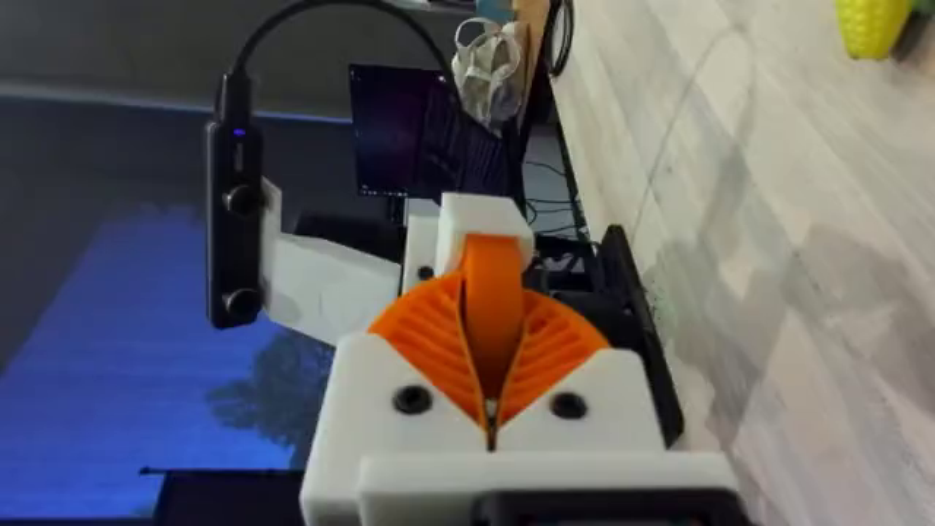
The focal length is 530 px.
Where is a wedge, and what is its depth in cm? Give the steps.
Location: (494, 285)
Endpoints: (464, 318), (523, 315)
Size in pixels = sqrt((523 - 464)^2 + (318 - 315)^2) = 59 px
Physical size: about 1.9 cm
Depth = focal length * physical size / size in pixels = 530 * 1.9 / 59 = 17.1 cm
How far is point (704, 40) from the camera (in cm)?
36.9
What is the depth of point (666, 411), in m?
0.372
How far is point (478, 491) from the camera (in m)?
0.107
